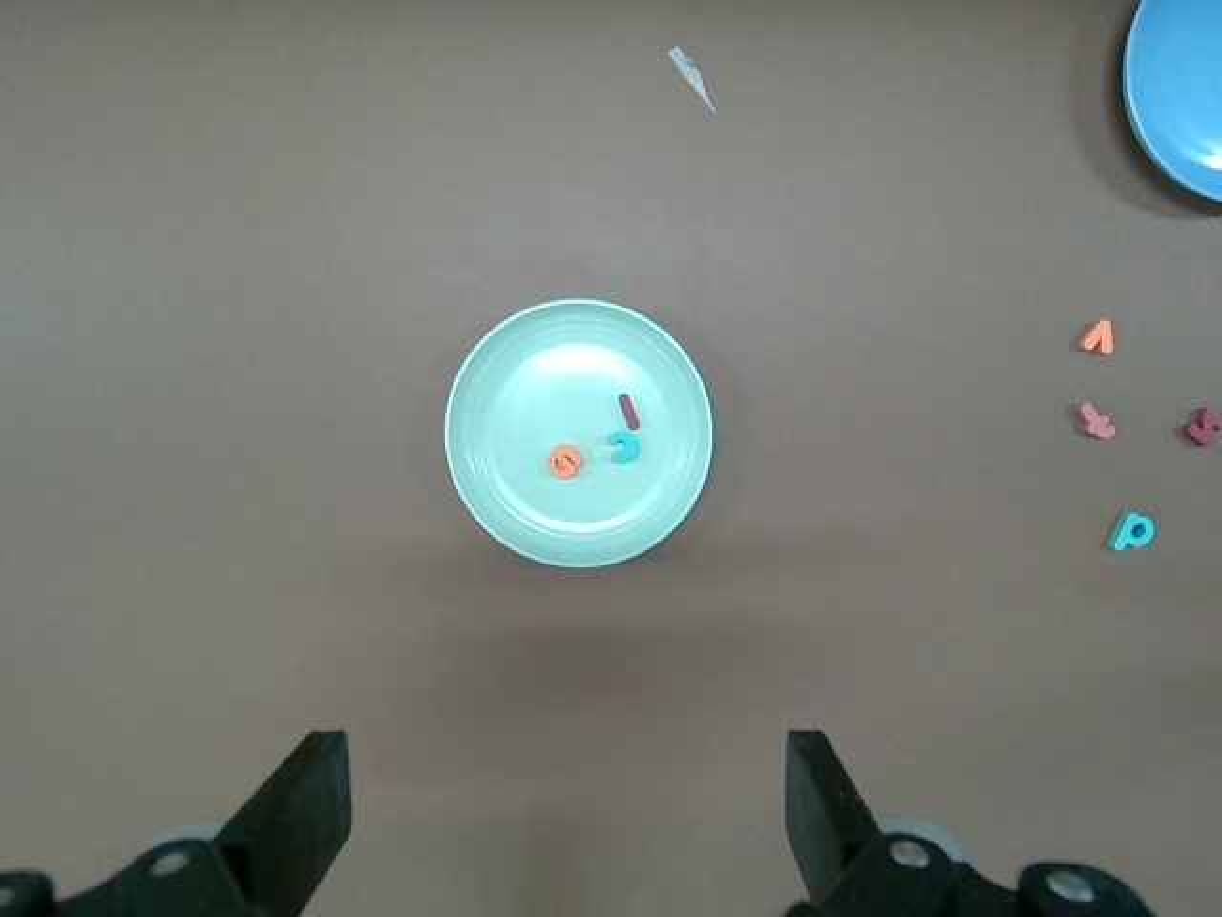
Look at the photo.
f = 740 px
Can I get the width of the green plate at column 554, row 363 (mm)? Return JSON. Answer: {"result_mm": 198}
